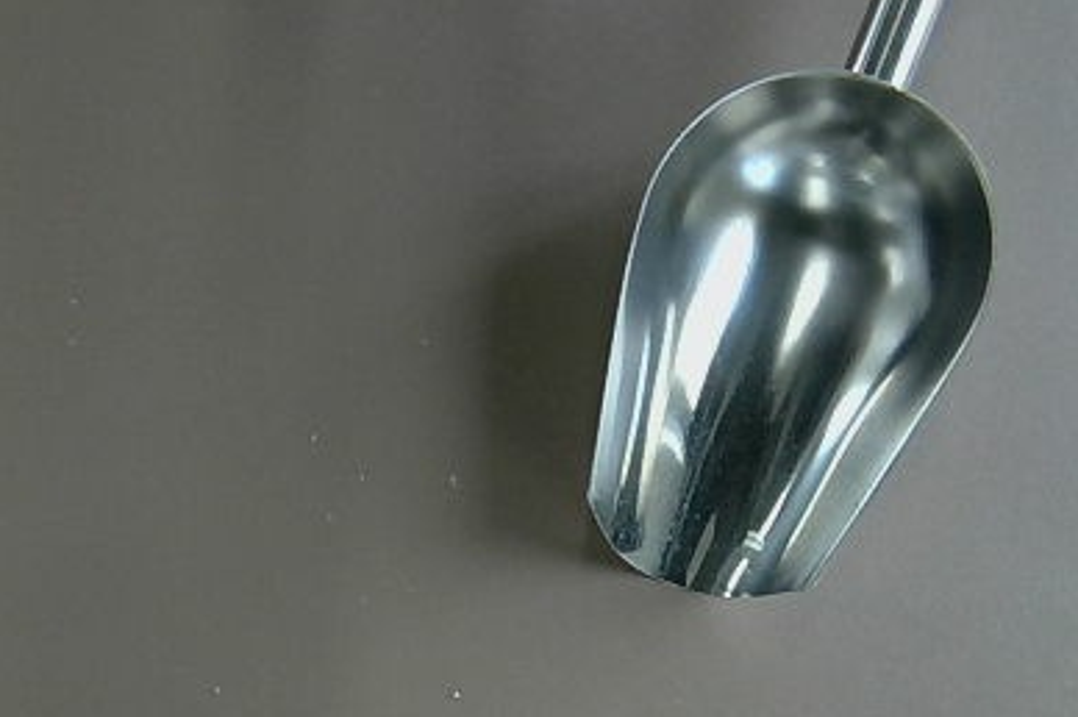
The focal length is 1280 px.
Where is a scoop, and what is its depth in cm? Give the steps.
Pixel: (807, 268)
Edge pixels: (660, 166), (989, 248)
Apparent size = √((989 − 660)² + (248 − 166)²) = 339 px
Real size ≈ 9.3 cm
Distance from the camera = focal length × real size / apparent size = 1280 × 9.3 / 339 = 35.1 cm
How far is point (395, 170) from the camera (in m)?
0.393
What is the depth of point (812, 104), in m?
0.358
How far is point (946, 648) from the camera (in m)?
0.387
